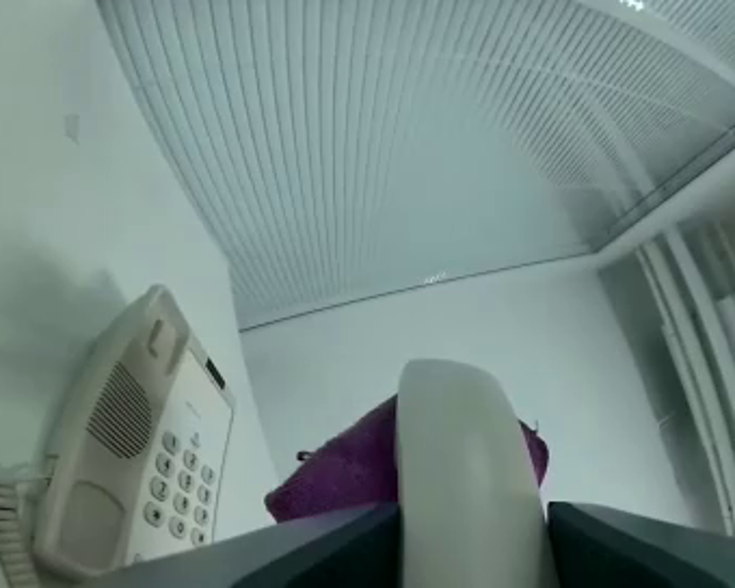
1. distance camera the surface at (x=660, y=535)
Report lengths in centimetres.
3.8cm
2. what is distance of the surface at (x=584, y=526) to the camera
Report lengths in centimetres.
5.4cm
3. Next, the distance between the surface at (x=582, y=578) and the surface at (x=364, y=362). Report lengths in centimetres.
122.5cm
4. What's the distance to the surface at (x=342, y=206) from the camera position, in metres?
0.804m
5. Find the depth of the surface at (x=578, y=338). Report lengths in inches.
57.2in
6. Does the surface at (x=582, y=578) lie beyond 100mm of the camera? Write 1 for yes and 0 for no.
0
